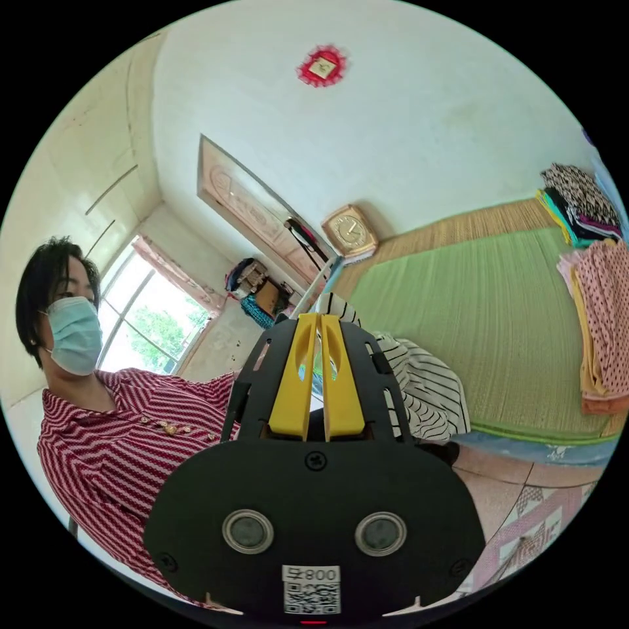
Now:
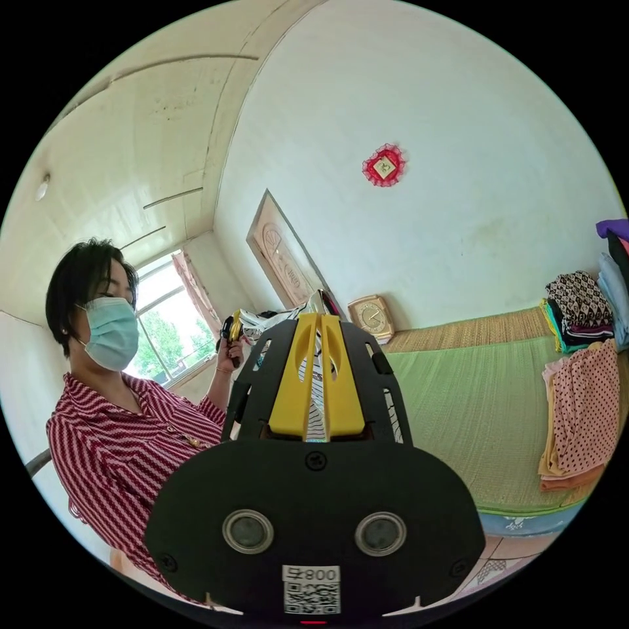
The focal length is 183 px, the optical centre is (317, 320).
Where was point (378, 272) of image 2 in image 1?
[345, 180]
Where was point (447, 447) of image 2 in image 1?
[464, 357]
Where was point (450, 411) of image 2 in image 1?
[459, 314]
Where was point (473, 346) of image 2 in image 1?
[470, 240]
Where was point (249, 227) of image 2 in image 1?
[196, 180]
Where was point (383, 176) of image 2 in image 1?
[324, 76]
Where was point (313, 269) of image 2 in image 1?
[274, 198]
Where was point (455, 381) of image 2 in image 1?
[457, 280]
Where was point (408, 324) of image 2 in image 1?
[391, 230]
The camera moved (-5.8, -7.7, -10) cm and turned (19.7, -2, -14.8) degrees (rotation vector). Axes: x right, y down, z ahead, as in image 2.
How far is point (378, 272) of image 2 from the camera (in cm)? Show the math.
Match in image 1: (345, 180)
Lens distortion: too large to triangulate
Estimated depth ≈ 113.8 cm
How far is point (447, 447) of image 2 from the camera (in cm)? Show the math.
Match in image 1: (464, 357)
Lens distortion: too large to triangulate
Estimated depth ≈ 38.6 cm
